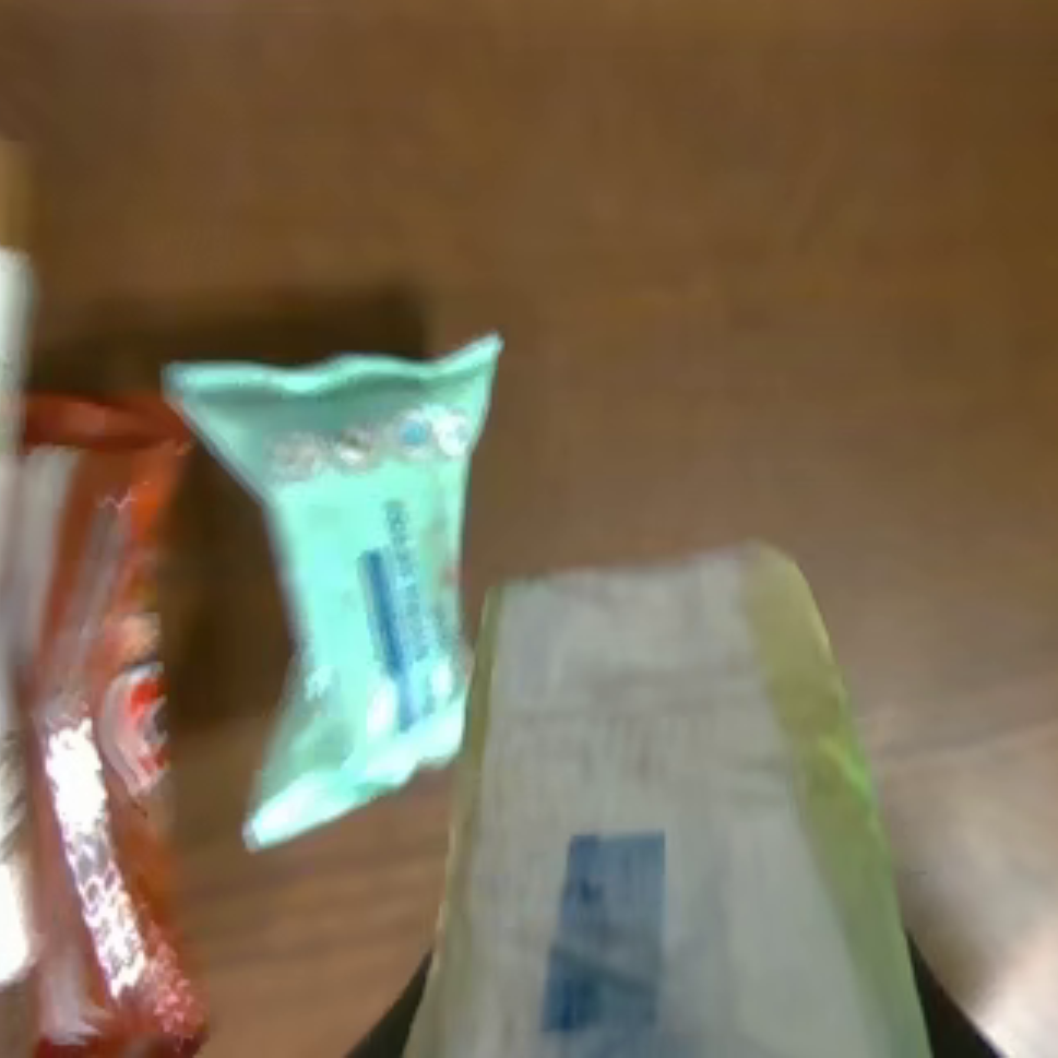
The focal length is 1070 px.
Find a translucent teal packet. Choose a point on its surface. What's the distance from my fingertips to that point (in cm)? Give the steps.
Where the fingertips would meet: pixel (673, 847), depth ~ 9.5 cm
Translucent teal packet: pixel (342, 434), depth ~ 27.2 cm
Forward = object depth - fingertip depth = 27.2 - 9.5 = 17.7 cm
Right of the fingertips ~ -8.6 cm
Down from the fingertips ~ -4.3 cm
Total distance = sqrt(forward**2 + right**2 + down**2) = sqrt(17.7**2 + (-8.6)**2 + (-4.3)**2) = 20.1 cm
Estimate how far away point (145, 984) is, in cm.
27.9
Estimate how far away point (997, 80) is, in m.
0.403
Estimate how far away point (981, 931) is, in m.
0.404
